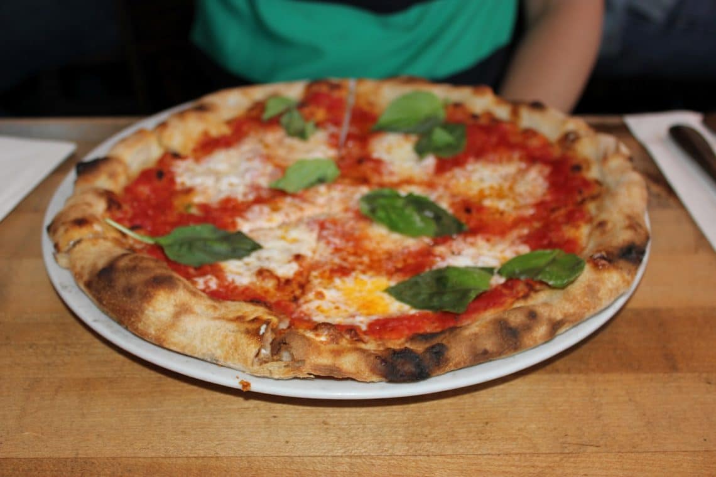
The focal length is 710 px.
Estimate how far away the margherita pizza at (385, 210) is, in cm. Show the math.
Edge pixels: (48, 229), (649, 229)
Actual span ≈ 32.8 cm
Span in the image = 649 - 48 = 601 px
Distance from the camera = focal length * actual span / span in the image = 710 * 32.8 / 601 = 38.7 cm
